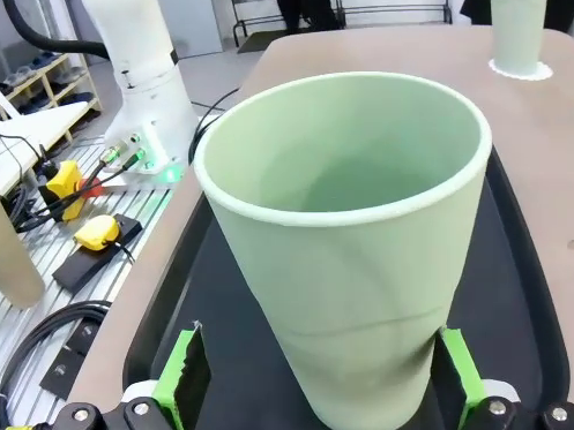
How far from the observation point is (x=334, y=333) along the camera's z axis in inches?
4.71

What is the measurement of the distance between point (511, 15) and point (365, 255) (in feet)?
1.696

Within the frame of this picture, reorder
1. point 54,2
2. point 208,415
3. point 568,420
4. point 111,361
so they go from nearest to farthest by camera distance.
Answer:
point 568,420 → point 208,415 → point 111,361 → point 54,2

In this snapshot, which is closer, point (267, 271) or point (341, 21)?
point (267, 271)

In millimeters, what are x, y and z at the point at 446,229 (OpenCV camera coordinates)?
(39, 4, 97)

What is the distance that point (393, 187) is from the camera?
0.536 feet

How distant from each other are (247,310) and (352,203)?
134 millimetres

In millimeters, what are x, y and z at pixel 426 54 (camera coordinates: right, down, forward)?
(213, -249, 587)

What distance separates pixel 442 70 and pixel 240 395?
0.496m

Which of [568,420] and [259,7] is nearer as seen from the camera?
[568,420]

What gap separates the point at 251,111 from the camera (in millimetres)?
145

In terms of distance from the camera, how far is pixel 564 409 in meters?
0.077

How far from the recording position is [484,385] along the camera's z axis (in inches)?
3.82

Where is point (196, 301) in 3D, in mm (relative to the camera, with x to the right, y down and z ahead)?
(-65, 62, 291)

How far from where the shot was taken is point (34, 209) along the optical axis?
26.59 inches

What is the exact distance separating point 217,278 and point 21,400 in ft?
1.131

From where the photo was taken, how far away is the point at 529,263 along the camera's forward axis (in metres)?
0.242

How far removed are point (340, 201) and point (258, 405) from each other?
0.128 m

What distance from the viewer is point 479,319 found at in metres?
0.232

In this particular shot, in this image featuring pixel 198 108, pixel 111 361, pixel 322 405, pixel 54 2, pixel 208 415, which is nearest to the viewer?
pixel 322 405

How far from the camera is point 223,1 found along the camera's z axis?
3.706 m

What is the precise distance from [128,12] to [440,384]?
0.631 meters
